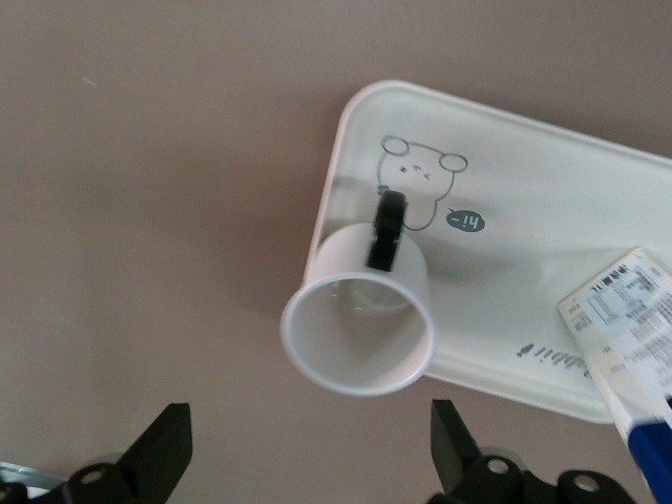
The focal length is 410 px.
width of the white cup seen at (358, 331): 8.7 centimeters
depth at the tray seen at (523, 205): 28.4 centimeters
